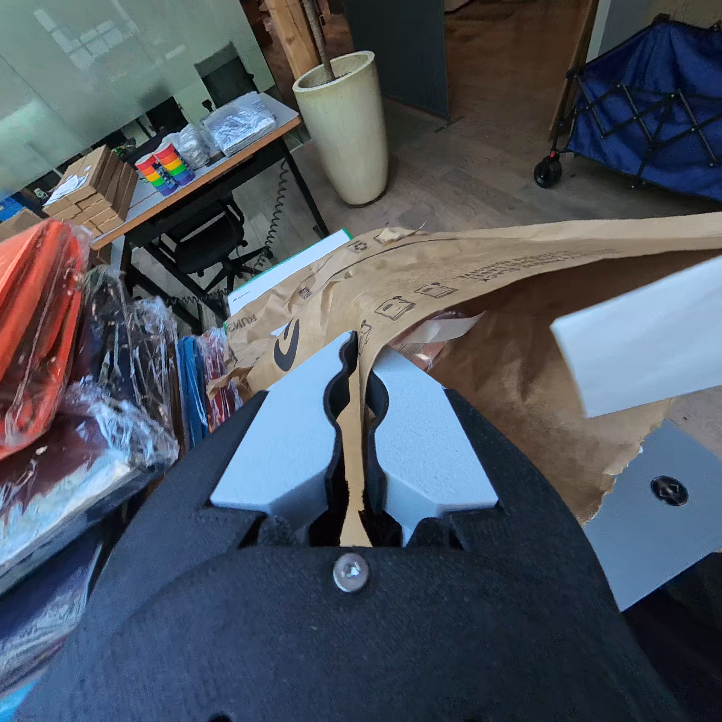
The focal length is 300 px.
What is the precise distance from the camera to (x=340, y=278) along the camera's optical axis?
237mm

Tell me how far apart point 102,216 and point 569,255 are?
1967mm

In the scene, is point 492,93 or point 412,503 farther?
point 492,93

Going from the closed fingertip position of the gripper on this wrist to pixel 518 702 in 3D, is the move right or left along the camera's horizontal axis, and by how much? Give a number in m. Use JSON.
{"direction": "right", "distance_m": 0.020}

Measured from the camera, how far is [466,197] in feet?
7.156

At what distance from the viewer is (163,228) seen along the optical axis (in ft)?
5.271

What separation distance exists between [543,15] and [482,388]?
17.782ft

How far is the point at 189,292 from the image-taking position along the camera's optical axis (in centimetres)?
265.1

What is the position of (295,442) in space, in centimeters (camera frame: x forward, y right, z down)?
(7.9, -1.7, 2.1)

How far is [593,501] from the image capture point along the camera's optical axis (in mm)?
205

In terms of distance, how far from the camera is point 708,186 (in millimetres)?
1312

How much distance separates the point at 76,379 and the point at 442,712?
1.039 ft

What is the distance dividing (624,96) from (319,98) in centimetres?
160.4

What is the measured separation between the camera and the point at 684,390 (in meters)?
0.111

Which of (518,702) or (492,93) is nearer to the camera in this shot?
(518,702)

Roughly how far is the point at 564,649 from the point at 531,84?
395.6 cm

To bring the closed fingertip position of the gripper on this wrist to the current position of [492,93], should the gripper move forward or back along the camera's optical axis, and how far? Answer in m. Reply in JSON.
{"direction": "forward", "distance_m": 2.693}

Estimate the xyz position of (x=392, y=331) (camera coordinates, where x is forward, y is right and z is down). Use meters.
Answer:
(0.111, 0.011, -0.011)

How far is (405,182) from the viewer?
253.3cm

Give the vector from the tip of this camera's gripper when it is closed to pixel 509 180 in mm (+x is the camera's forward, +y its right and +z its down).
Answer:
(1978, 1047, -1257)

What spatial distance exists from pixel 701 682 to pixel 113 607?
545 millimetres

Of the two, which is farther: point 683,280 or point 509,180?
point 509,180

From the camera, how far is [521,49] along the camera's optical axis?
313.4 cm

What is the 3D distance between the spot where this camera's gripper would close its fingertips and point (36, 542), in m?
0.245

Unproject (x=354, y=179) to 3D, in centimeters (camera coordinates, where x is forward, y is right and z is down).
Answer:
(228.6, -5.2, -137.2)

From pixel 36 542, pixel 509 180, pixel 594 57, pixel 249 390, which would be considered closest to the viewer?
pixel 36 542

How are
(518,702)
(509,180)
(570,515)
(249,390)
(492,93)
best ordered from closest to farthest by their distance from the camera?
(518,702) < (570,515) < (249,390) < (509,180) < (492,93)
